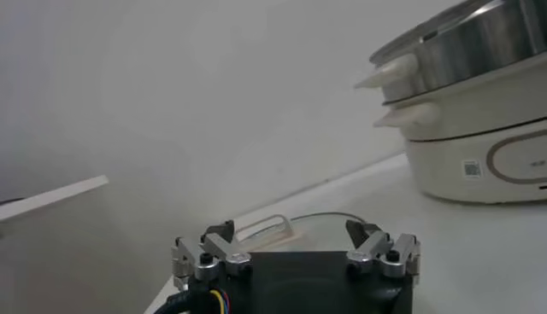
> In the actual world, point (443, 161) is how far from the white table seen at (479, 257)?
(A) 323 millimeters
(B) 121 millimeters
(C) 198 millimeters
(B)
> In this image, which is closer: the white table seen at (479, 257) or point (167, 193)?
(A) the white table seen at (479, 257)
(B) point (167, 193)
(A)
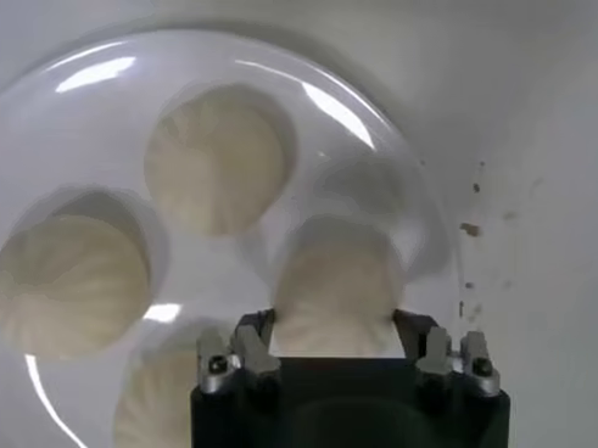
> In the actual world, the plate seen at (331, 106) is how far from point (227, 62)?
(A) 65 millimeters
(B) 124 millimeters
(A)
